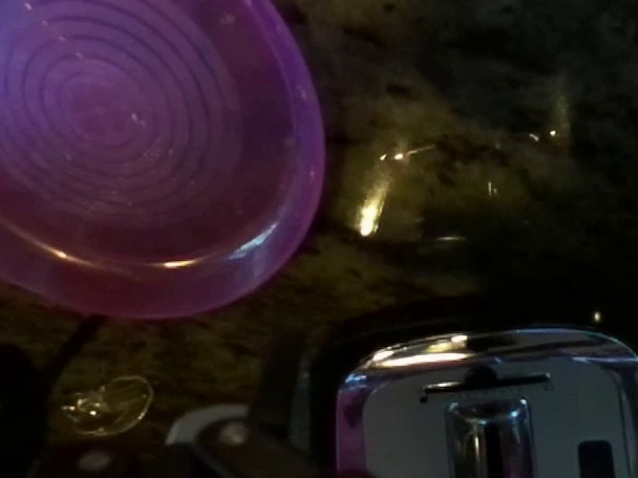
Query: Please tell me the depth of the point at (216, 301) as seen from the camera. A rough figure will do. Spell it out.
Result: three hundred thirty-seven millimetres
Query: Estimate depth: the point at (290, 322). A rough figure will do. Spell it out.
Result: three hundred eighty-seven millimetres
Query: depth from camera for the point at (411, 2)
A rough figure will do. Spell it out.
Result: two hundred eighty-two millimetres
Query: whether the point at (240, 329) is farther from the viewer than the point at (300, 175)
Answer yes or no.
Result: yes
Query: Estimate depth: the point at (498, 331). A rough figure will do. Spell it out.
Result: three hundred twenty-five millimetres
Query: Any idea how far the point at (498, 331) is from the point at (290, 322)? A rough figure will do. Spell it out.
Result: one hundred ten millimetres
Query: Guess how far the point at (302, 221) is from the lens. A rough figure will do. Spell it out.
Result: three hundred four millimetres
